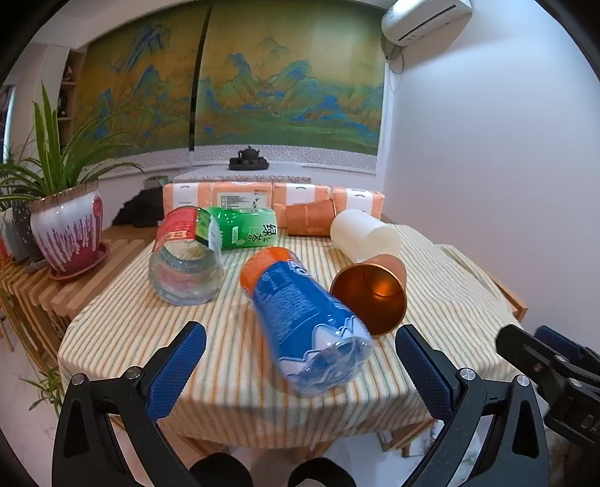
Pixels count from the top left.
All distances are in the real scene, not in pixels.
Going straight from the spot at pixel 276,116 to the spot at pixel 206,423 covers 1.8 meters.
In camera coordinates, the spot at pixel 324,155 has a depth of 1.7 meters.
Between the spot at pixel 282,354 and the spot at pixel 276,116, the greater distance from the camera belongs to the spot at pixel 276,116.
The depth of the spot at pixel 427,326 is 0.2 meters.
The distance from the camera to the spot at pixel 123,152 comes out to 1.4 meters.
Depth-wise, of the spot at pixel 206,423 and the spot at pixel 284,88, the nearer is the spot at pixel 206,423.
